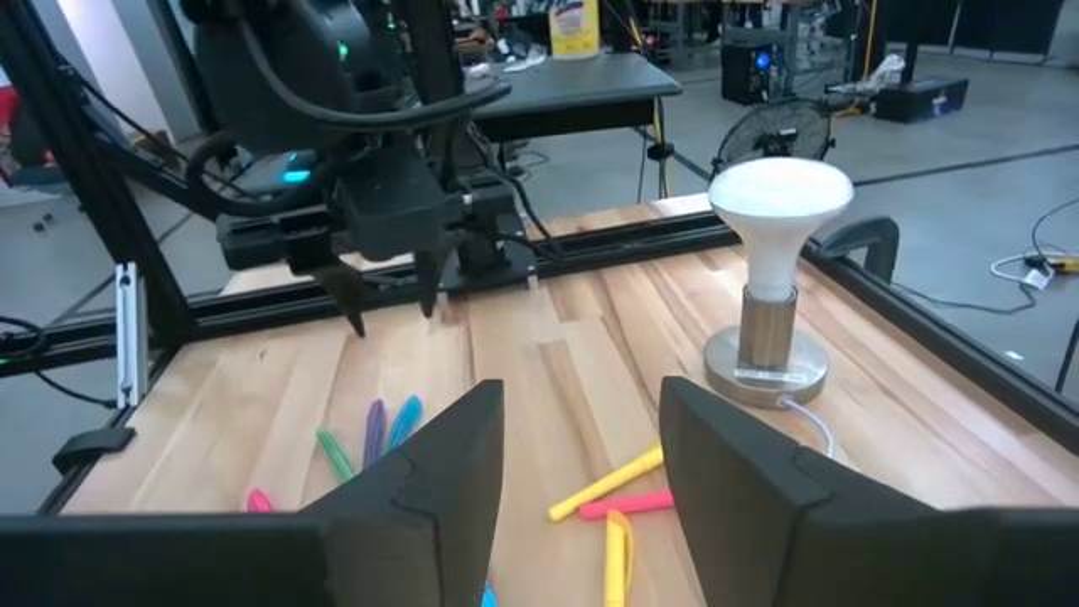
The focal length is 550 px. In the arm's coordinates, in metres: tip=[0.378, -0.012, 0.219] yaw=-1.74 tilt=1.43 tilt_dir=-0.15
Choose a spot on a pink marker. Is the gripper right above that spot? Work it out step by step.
Pink marker: at (658, 499)
Spot straight below the gripper: below the picture
Error right in the picture ≈ 0.044 m
Error up in the picture ≈ 0.167 m
Picture right, in the arm's axes = (cos(yaw), sin(yaw)) = (cos(-1.74), sin(-1.74)) = (-0.168, -0.986)
Picture up, in the arm's axes = (-sin(yaw), cos(yaw)) = (0.986, -0.168)
Move = error right * picture right + error up * picture up = 0.044 * (-0.168, -0.986) + 0.167 * (0.986, -0.168) = (0.157, -0.071) m
Goal = tip + move = (0.378, -0.012) + (0.157, -0.071) = (0.535, -0.083) m
Length of the move = sqrt(0.157^2 + (-0.071)^2) = 0.172 m
Lined up (within 0.02 m)? 0.172 >= 0.02, so no
